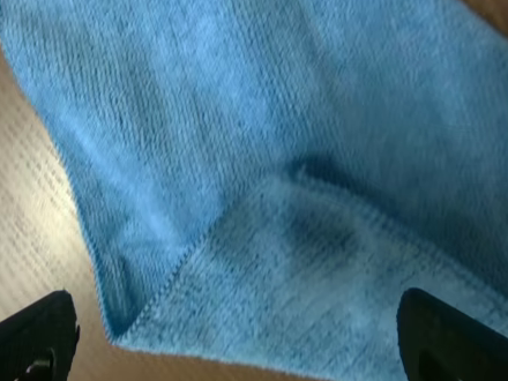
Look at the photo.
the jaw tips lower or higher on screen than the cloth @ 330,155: lower
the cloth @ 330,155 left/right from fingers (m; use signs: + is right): 0.039
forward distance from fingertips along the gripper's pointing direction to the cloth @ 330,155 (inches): 2.7
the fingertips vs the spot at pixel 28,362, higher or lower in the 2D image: higher
